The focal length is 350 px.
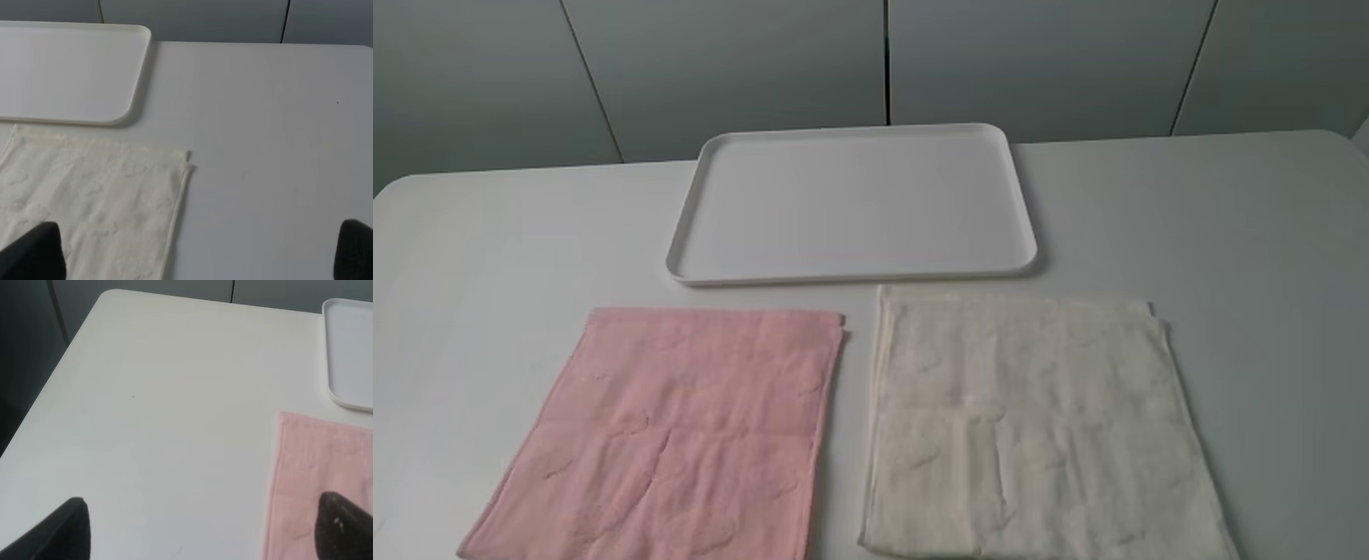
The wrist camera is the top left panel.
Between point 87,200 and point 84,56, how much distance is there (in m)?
0.268

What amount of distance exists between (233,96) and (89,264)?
294 millimetres

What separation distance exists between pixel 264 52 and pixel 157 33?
0.219m

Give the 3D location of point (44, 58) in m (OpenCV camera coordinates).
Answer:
(-0.228, -0.131, 0.569)

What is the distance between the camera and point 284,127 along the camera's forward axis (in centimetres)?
47.9

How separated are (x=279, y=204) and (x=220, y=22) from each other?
38.5cm

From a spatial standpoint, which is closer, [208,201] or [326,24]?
[208,201]

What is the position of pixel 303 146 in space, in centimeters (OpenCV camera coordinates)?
(14.8, 0.6, 46.1)

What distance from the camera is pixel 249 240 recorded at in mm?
380

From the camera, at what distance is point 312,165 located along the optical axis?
442mm

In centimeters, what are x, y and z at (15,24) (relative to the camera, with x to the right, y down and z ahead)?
(-30.0, -20.3, 62.2)

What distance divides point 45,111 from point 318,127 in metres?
0.374

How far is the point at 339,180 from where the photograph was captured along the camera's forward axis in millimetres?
430

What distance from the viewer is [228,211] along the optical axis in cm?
40.0

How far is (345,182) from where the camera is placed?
428 mm

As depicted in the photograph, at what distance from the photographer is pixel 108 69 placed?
550 mm

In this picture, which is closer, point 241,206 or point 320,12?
point 241,206

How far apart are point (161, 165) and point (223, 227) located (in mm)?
108

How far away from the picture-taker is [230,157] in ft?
1.468

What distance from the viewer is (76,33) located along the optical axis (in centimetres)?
60.9

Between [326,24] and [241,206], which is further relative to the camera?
[326,24]
